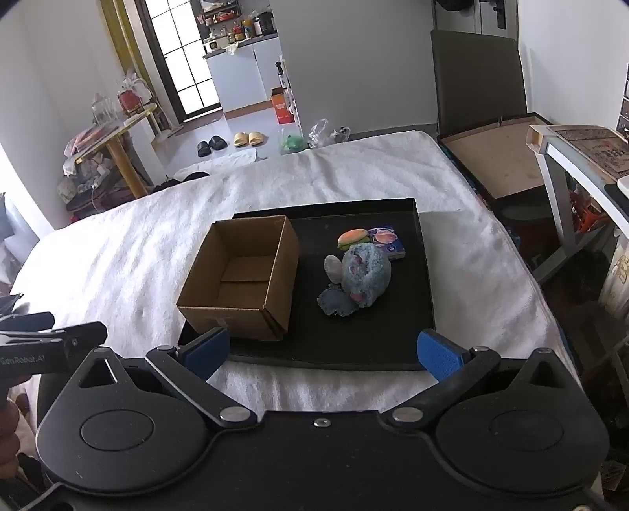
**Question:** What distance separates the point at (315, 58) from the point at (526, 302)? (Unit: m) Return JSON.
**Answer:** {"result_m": 1.518}

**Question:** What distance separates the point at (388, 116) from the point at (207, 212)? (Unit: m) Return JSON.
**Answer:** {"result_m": 1.343}

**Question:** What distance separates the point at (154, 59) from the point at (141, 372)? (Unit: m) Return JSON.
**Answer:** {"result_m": 3.553}

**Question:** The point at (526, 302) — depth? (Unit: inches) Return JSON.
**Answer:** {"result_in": 14.7}

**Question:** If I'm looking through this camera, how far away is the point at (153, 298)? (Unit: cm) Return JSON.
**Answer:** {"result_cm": 53.9}

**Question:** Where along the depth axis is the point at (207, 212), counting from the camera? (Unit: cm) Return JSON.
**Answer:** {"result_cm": 72.4}

